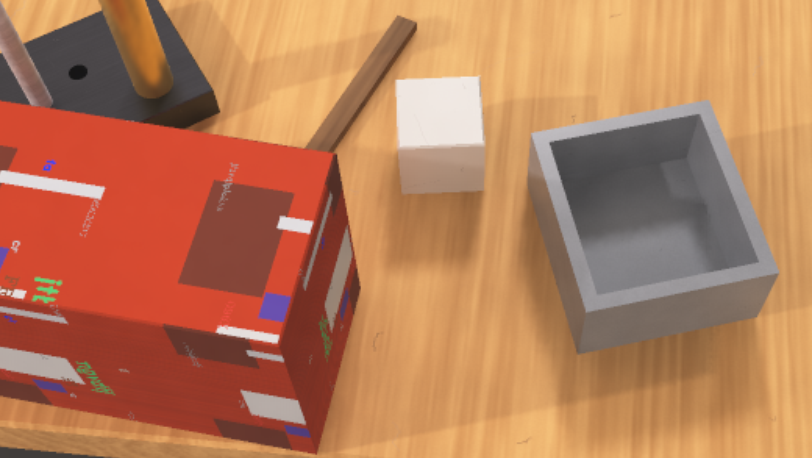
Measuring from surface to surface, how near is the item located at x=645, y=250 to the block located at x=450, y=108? 0.02 meters
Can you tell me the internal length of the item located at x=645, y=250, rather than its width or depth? 0.07 meters
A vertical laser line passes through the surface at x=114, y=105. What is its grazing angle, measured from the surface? 90°
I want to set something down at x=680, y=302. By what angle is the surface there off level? 90°
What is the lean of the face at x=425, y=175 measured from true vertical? 0°
